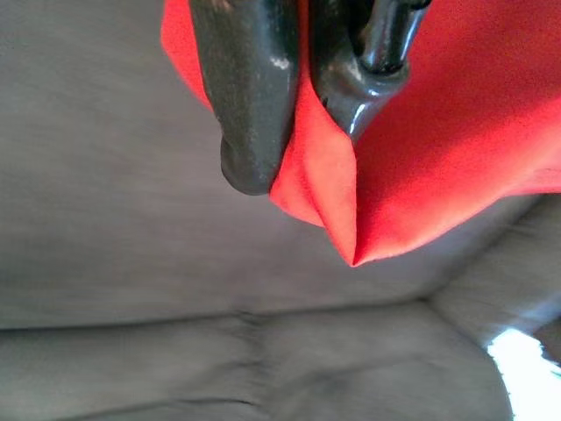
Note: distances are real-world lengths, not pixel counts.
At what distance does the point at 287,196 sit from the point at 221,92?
0.085 feet

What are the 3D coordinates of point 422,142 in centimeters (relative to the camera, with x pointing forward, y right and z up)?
(8.0, 3.2, 1.5)

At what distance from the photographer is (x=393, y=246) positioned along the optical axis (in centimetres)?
7.4

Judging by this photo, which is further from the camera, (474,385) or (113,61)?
(474,385)

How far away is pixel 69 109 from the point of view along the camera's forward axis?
32.9cm

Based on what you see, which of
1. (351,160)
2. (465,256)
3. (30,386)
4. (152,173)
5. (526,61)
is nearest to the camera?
(351,160)

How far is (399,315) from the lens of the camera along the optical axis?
2.815 feet

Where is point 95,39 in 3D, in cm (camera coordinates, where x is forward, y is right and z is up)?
(30.8, -16.9, 15.2)

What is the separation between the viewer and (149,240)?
465 mm

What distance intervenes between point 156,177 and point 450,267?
73.0 centimetres

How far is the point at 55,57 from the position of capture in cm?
30.4

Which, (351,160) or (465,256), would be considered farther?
(465,256)

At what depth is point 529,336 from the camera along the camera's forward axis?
90.8 cm

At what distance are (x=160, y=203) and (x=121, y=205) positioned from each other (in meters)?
0.04

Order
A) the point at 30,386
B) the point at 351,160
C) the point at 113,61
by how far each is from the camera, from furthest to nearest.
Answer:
the point at 30,386
the point at 113,61
the point at 351,160

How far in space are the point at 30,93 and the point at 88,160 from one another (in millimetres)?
77

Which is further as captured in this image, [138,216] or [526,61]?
[138,216]

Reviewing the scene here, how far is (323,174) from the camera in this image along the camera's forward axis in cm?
6.1

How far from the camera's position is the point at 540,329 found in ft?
2.94

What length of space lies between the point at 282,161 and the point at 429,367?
931 millimetres

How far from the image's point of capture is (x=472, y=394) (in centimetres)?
84.0

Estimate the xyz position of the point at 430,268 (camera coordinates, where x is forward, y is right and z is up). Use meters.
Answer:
(0.811, 0.342, -0.141)

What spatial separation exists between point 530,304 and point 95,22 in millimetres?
1002
